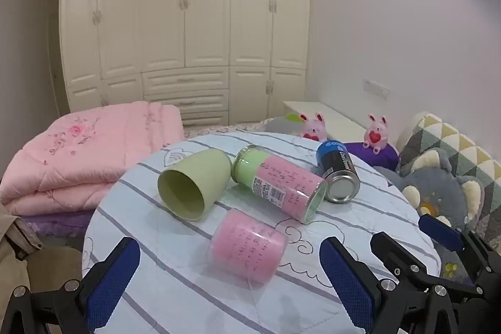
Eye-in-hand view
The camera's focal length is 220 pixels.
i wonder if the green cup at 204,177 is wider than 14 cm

No.

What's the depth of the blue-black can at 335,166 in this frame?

30.7 cm.

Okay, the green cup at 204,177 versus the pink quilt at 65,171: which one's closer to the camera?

The green cup.

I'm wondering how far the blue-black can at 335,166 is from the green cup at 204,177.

19.9 cm.

